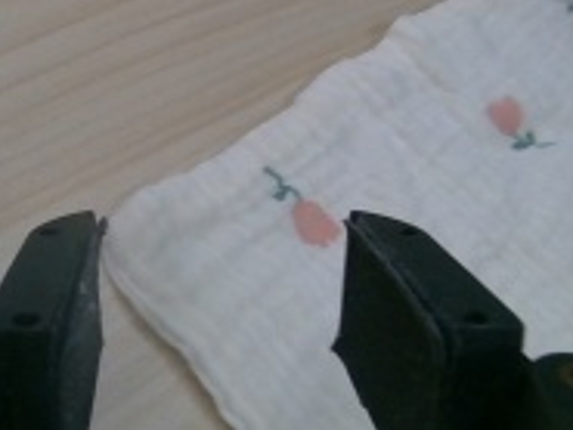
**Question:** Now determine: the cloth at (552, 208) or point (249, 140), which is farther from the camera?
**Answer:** The cloth at (552, 208) is the farther one.

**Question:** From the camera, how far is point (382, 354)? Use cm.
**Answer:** Roughly 8.9 cm from the viewpoint.

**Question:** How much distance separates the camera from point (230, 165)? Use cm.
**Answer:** 18.7 cm, roughly.

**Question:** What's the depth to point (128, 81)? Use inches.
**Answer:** Somewhere near 7.4 in.

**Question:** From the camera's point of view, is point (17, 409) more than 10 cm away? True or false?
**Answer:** False.

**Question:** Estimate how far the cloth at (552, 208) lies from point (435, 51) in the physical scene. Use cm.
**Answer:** 6.9 cm or so.

